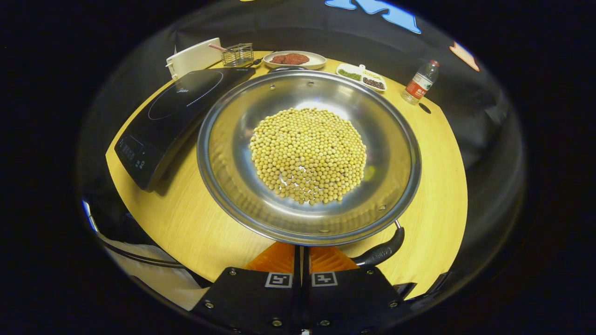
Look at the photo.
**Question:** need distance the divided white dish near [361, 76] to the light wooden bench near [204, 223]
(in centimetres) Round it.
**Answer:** Looks like 55 centimetres.

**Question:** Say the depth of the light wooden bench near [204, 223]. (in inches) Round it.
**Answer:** The light wooden bench near [204, 223] sits about 6 inches away.

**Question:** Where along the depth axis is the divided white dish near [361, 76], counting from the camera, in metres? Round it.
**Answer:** I'd say 0.34 metres.

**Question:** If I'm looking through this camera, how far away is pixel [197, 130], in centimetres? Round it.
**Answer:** Maybe 21 centimetres.

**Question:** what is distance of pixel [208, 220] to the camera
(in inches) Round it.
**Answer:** The depth is 6 inches.

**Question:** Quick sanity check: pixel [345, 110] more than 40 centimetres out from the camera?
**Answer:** No.

